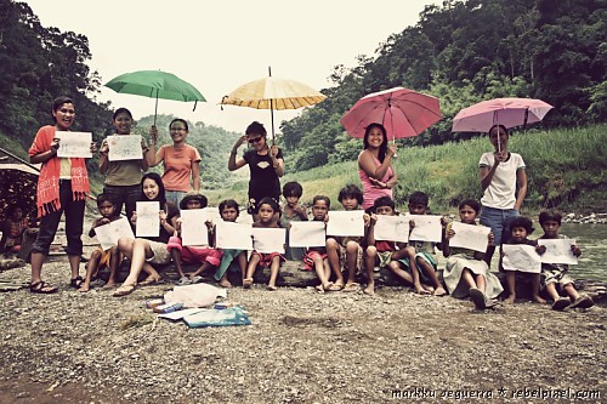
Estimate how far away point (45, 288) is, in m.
4.879
